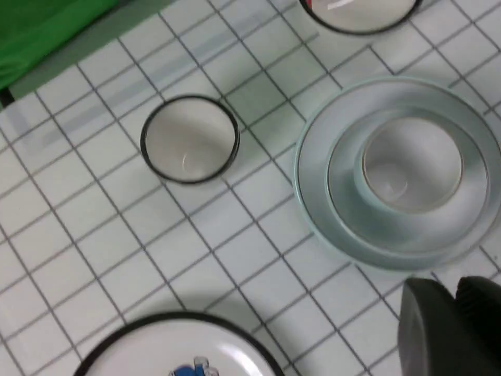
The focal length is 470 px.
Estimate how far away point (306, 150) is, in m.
0.412
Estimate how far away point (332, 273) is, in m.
0.407
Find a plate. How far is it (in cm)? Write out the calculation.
Location: (402, 94)
Endpoints: (400, 77), (400, 270)
Size in pixels = 270 − 77 = 193 px
Physical size ≈ 17.0 cm
Depth = focal length × physical size ÷ size in pixels = 470 × 17.0 ÷ 193 = 41.4 cm
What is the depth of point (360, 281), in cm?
40.5
